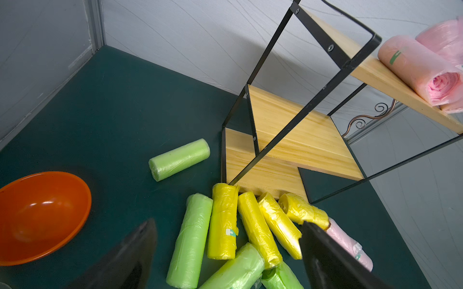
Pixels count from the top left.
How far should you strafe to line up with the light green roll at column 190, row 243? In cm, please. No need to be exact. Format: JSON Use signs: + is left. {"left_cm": 7}
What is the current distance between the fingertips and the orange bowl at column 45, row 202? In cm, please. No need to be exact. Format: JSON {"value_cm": 33}
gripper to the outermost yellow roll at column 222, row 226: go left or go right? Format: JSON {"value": "left"}
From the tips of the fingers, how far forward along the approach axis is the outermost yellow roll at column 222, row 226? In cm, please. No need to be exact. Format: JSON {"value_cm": 15}
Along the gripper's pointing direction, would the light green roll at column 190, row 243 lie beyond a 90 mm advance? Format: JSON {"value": true}
